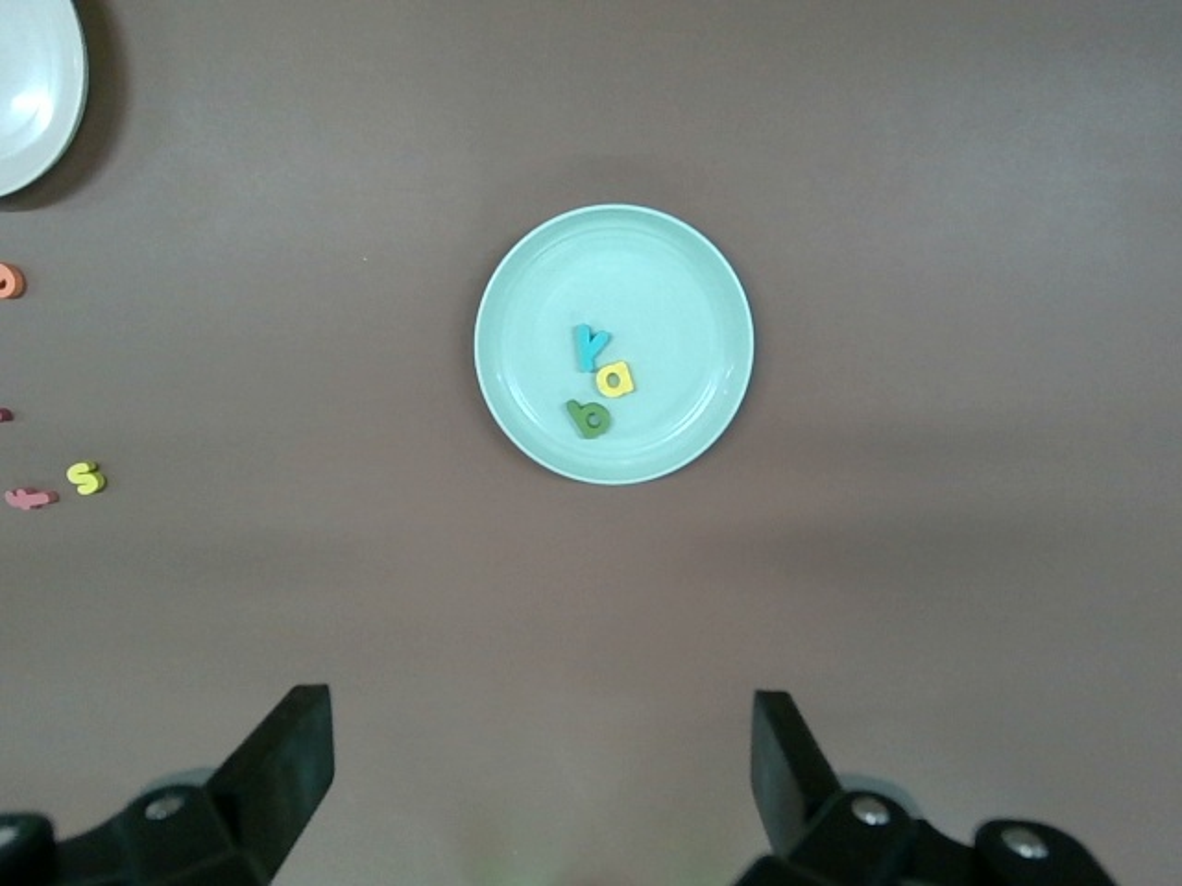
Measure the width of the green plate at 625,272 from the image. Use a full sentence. The green plate at 625,272 has a width of 0.20 m.
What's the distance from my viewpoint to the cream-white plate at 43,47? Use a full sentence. The z-distance from the camera to the cream-white plate at 43,47 is 0.48 m.
